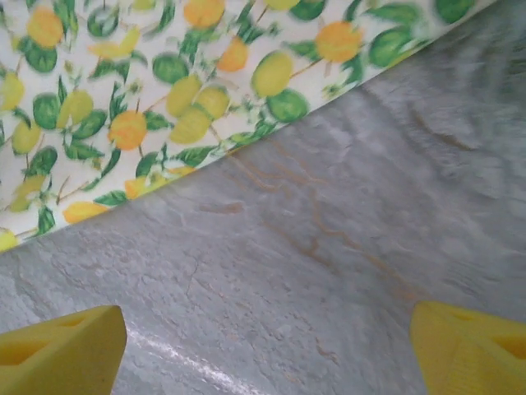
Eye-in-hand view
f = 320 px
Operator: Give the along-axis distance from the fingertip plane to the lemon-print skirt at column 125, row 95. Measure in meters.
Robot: Roughly 0.115 m.
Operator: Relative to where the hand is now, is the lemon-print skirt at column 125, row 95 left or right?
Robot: Easy: left.
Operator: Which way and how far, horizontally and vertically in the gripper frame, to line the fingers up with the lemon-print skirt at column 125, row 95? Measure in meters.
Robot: Move 0.077 m left and 0.048 m up.
